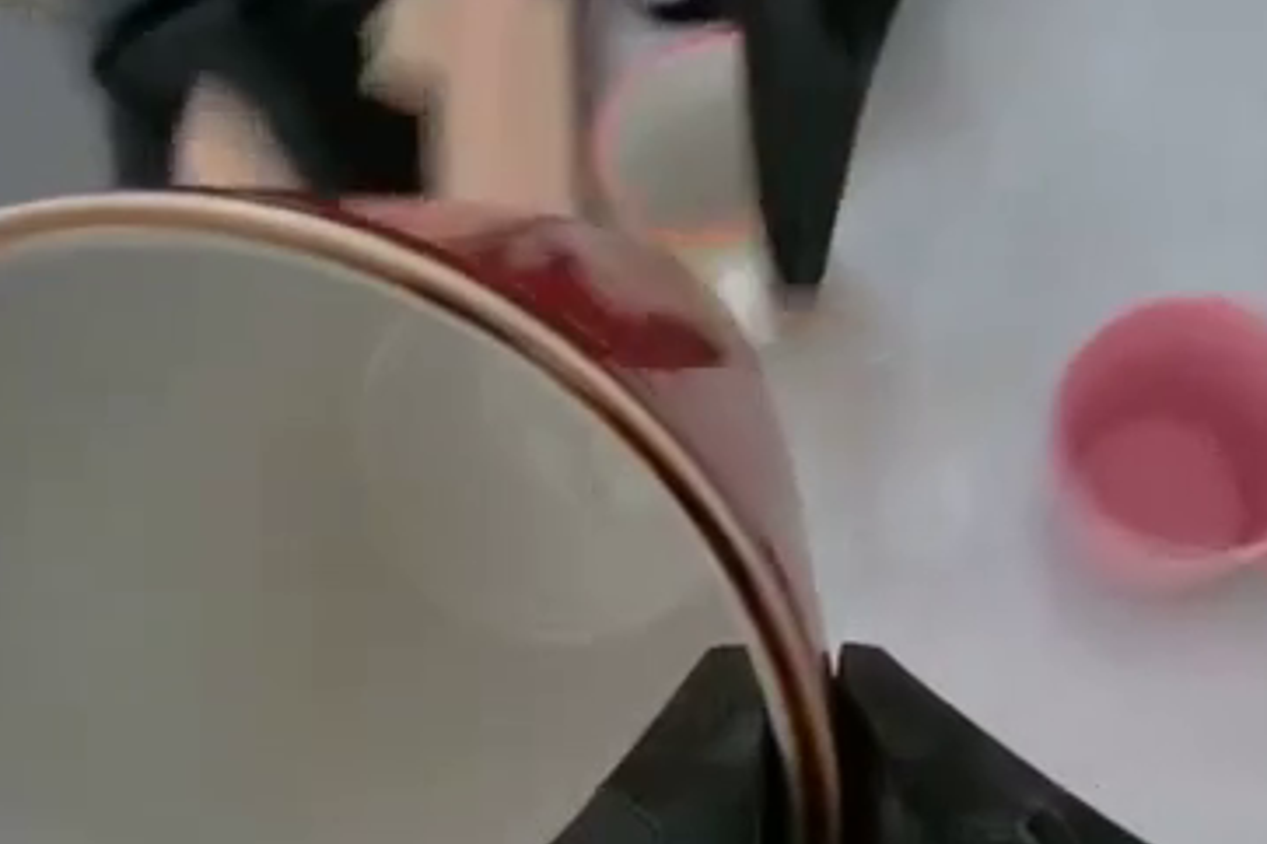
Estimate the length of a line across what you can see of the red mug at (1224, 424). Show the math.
Physical size ≈ 9.0 cm
Edges: (1219, 300), (1231, 573)
Size in pixels = sqrt((1231 - 1219)^2 + (573 - 300)^2) = 273 px
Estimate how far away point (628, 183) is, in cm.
43.5
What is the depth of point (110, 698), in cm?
14.1
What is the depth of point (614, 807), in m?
0.072
